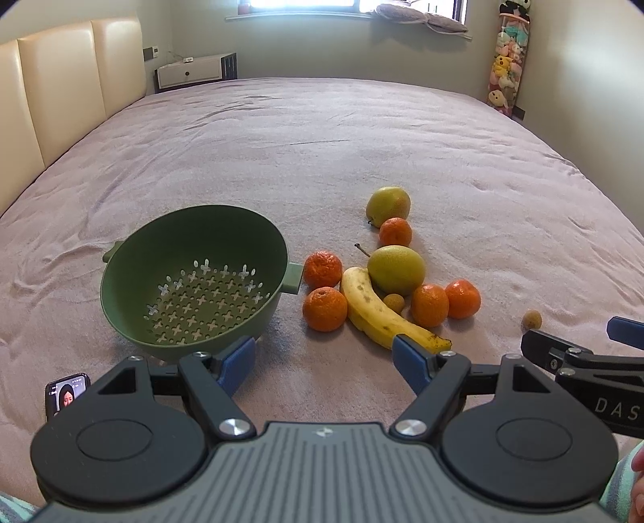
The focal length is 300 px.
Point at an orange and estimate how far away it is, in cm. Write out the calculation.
Location: (325, 305)
Endpoints: (302, 309), (347, 309)
Apparent size = 347 - 302 = 45 px
True size ≈ 4.6 cm
Depth = focal length × true size / apparent size = 300 × 4.6 / 45 = 30.7 cm
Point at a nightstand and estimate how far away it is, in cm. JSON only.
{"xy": [206, 69], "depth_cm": 148.0}
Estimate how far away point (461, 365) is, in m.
0.089
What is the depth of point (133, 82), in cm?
110.9
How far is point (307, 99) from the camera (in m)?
0.977
